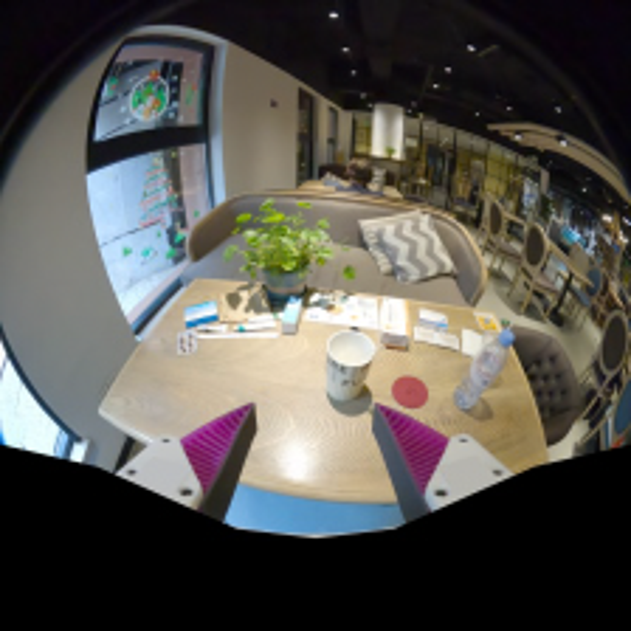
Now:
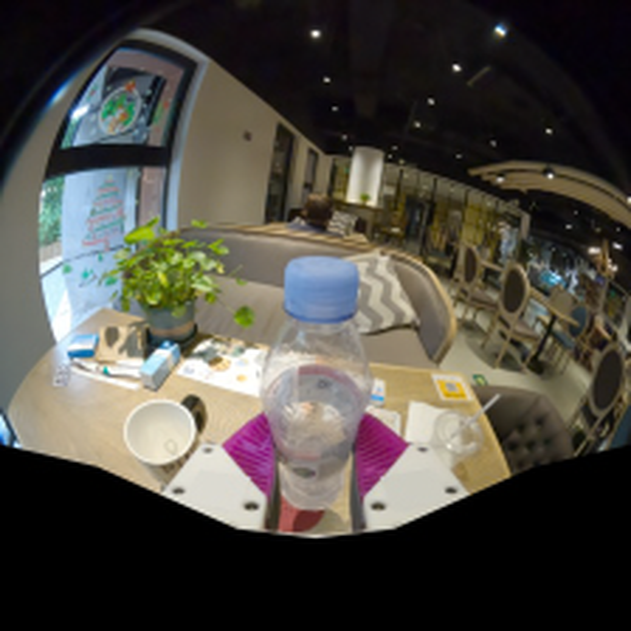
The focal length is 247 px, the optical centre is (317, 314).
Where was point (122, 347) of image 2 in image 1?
[247, 307]
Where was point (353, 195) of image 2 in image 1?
[378, 149]
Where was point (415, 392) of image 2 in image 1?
[464, 323]
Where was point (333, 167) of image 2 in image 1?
[353, 121]
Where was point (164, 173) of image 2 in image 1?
[204, 148]
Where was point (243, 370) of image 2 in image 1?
[353, 311]
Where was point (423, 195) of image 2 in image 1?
[444, 145]
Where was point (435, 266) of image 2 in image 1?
[462, 216]
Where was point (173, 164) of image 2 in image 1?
[212, 140]
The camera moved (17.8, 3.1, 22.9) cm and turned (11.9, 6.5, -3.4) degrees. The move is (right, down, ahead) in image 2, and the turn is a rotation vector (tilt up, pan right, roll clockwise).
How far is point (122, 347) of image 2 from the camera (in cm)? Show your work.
Same point in image 1: (247, 307)
Lens distortion: too large to triangulate
Estimated depth ≈ 44.4 cm
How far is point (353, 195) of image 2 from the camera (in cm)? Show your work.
Same point in image 1: (378, 149)
Lens distortion: too large to triangulate
Estimated depth ≈ 464.8 cm
